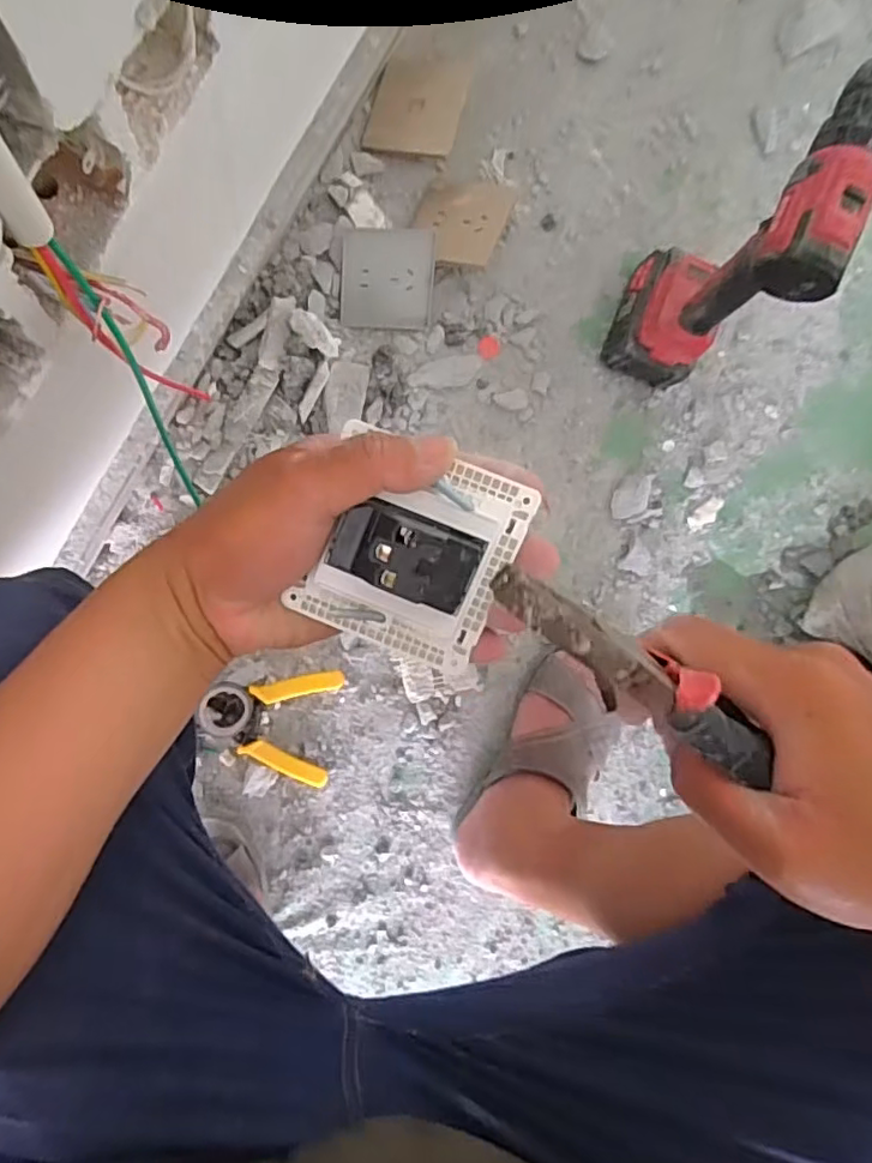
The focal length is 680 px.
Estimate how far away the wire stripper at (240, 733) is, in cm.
65.5
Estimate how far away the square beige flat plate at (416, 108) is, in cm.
62.1
